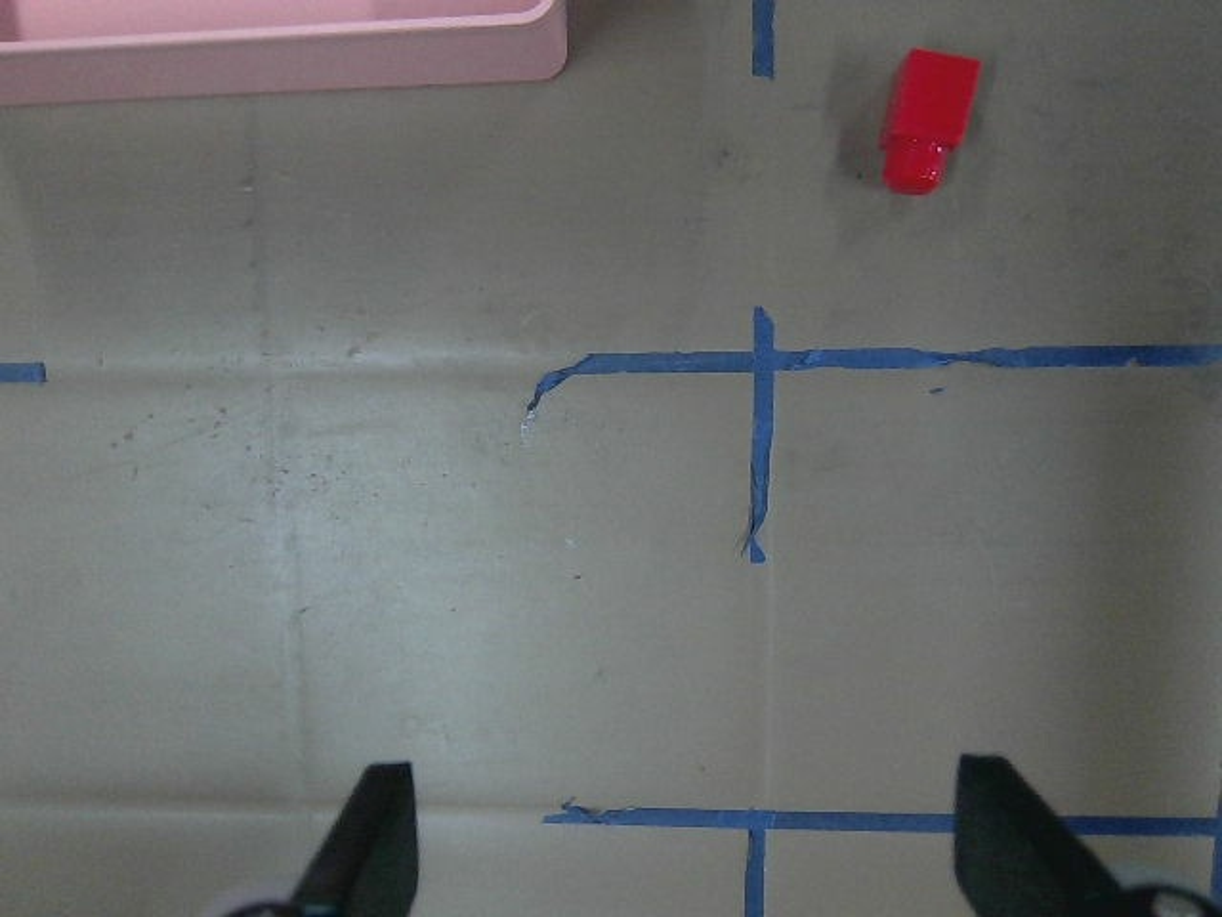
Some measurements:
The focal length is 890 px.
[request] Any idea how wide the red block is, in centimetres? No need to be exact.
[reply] 3
